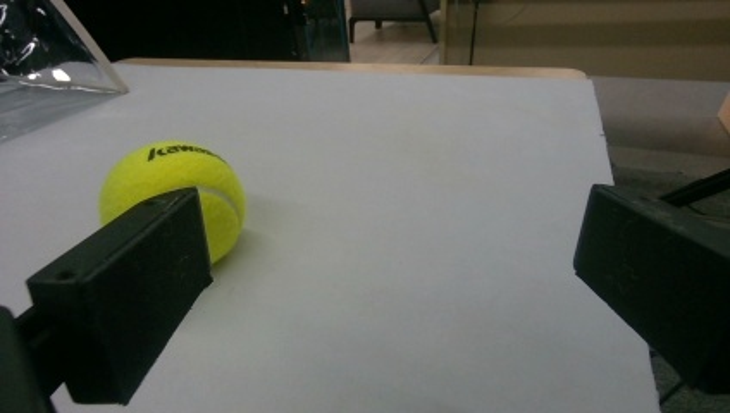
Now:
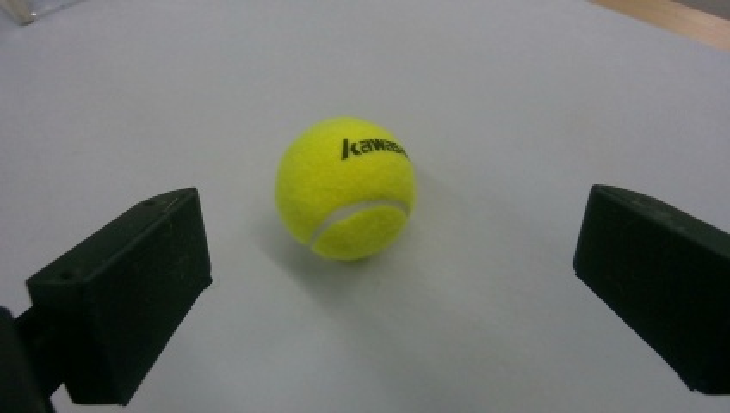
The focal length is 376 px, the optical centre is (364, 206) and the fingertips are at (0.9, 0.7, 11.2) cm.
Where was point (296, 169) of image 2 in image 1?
[109, 182]
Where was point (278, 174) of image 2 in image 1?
[97, 199]
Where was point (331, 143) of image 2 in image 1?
[139, 153]
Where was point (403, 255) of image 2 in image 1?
[256, 261]
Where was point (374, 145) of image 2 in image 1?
[181, 148]
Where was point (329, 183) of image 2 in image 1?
[137, 180]
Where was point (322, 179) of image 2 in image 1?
[131, 179]
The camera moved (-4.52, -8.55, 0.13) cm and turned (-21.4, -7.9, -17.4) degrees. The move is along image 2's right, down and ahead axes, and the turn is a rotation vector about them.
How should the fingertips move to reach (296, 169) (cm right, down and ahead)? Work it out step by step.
Same point in image 1: (109, 182)
Lens distortion: small
Without the rotation = (109, 182) rotated by (21.4, 7.9, 17.4) degrees = (191, -35)
Parallax in y = -35 - 169 = -204 px
Pixels from centre = -35 - 206 = -241 px
Depth = (focal length · move down - pixels from centre · move ahead) / parallax = (376 · (-8.55) - (-241) · 0.13) / (-204) = (-3214.8 - (-31.33)) / (-204) = -3183.47 / (-204) = 15.6 cm
Right of the camera = (x - centre x) · depth / focal length = (296 - 364) · 15.6 / 376 = -2.8 cm
Down from the camera = (y - centre y) · depth / focal length = (169 - 206) · 15.6 / 376 = -1.5 cm
From the fingertips = (right, down, depth) - fingertips = (-2.8, -1.5, 15.6) - (0.9, 0.7, 11.2) = (-3.7, -2.2, 4.4) cm
Would closing now pinch that exact spot? no
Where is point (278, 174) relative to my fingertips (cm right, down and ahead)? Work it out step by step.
Same point in image 1: (97, 199)
Lens distortion: small
Without the rotation = (97, 199) rotated by (21.4, 7.9, 17.4) degrees = (178, -18)
Parallax in y = -18 - 174 = -192 px
Pixels from centre = -18 - 206 = -224 px
Depth = (focal length · move down - pixels from centre · move ahead) / parallax = (376 · (-8.55) - (-224) · 0.13) / (-192) = (-3214.8 - (-29.12)) / (-192) = -3185.68 / (-192) = 16.6 cm
Right of the camera = (x - centre x) · depth / focal length = (278 - 364) · 16.6 / 376 = -3.8 cm
Down from the camera = (y - centre y) · depth / focal length = (174 - 206) · 16.6 / 376 = -1.4 cm
From the fingertips = (right, down, depth) - fingertips = (-3.8, -1.4, 16.6) - (0.9, 0.7, 11.2) = (-4.7, -2.1, 5.4) cm
Would closing now pinch that exact spot? no
